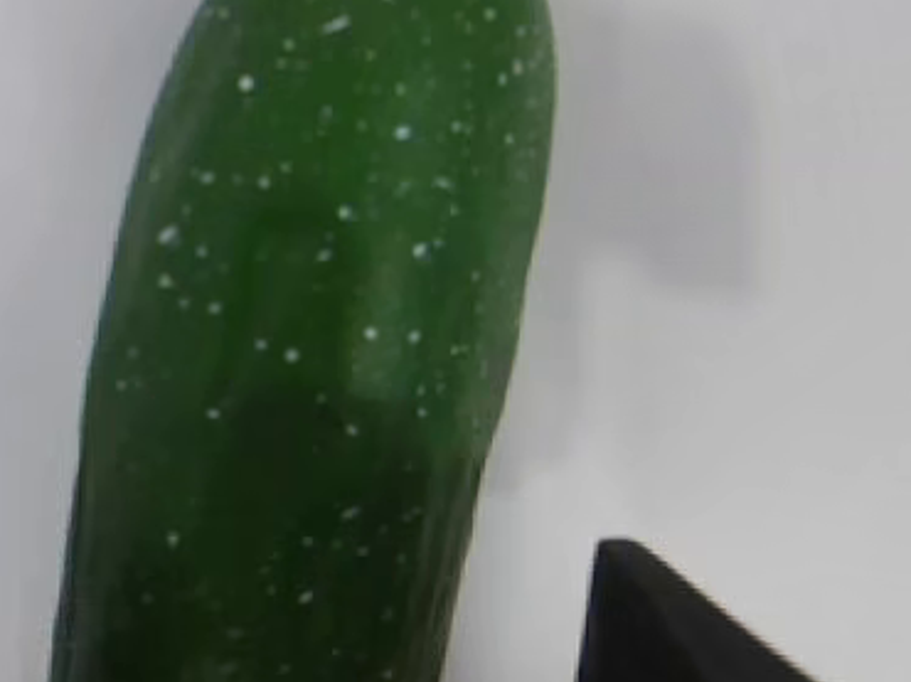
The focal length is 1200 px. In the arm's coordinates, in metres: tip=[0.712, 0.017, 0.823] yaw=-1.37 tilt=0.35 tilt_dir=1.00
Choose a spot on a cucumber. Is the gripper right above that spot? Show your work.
Cucumber: at (299, 446)
Going straight down, the gripper lands at: (266, 627)
Gap right in the image ≈ 0.004 m
Gap up in the image ≈ 0.019 m
Image right, in the arm's axes = (cos(yaw), sin(yaw)) = (cos(-1.37), sin(-1.37)) = (0.199, -0.980)
Image up, in the arm's axes = (-sin(yaw), cos(yaw)) = (0.980, 0.199)
Move = gap right × image right + gap up × image up = 0.004 × (0.199, -0.980) + 0.019 × (0.980, 0.199) = (0.019, 0.000) m
Goal = tip + move = (0.712, 0.017) + (0.019, 0.000) = (0.731, 0.017) m
Distance to move = √(0.019² + 0.000²) = 0.019 m
Lined up (within 0.02 m)? 0.019 < 0.02, so yes
